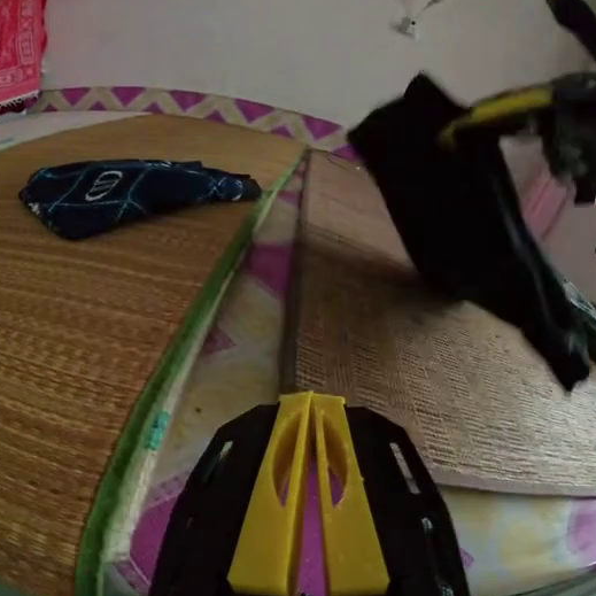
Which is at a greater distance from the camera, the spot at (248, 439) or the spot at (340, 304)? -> spot at (340, 304)
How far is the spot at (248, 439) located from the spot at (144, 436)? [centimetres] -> 14.3
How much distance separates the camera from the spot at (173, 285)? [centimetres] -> 34.2
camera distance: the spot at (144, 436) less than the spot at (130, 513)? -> no
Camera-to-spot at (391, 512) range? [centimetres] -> 6.3
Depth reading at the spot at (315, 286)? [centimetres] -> 44.5
